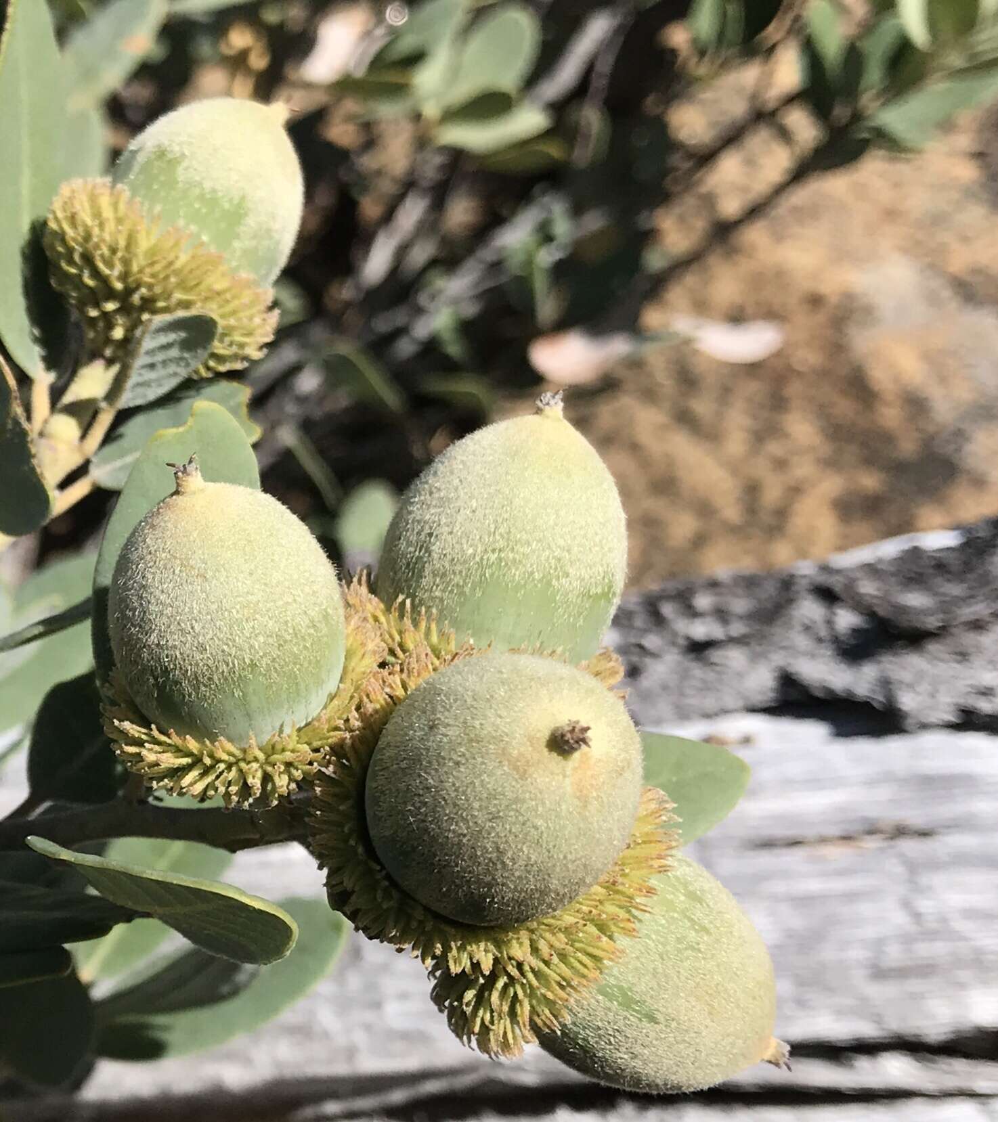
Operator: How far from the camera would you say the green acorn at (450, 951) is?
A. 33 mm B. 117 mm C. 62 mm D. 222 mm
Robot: B
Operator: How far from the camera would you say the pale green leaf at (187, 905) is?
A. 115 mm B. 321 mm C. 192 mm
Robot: A
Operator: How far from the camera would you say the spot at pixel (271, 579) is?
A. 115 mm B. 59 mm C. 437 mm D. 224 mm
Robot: A
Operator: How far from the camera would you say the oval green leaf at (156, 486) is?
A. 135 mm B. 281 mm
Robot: A
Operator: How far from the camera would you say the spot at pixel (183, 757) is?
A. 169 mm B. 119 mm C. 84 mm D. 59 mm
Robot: B
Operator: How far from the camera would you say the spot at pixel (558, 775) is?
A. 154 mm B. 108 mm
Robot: B
